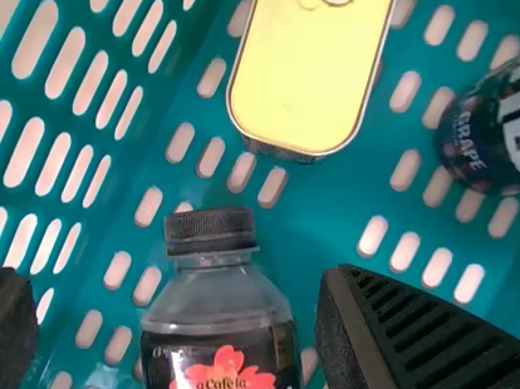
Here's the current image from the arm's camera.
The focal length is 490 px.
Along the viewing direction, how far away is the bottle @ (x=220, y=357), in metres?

I'd estimate 0.18 m.

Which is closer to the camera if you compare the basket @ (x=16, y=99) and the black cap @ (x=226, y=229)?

That's the basket.

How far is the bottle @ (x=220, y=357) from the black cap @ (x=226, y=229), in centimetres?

About 5 cm apart.

